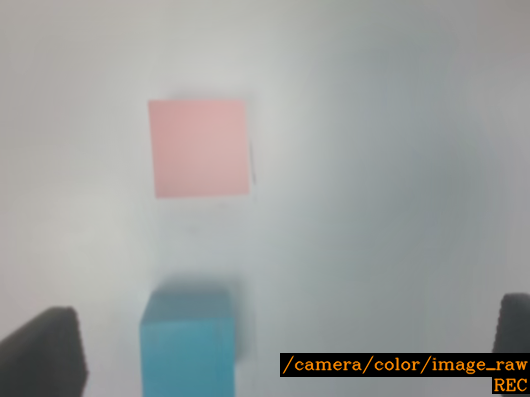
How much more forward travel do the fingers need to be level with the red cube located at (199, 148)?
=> Approximately 4.1 in.
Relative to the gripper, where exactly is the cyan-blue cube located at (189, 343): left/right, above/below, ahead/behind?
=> 1.3 in to the left, 2.6 in down, 3.1 in forward.
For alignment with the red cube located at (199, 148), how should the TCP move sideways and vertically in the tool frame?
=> 1.1 in to the left, 0.5 in up.
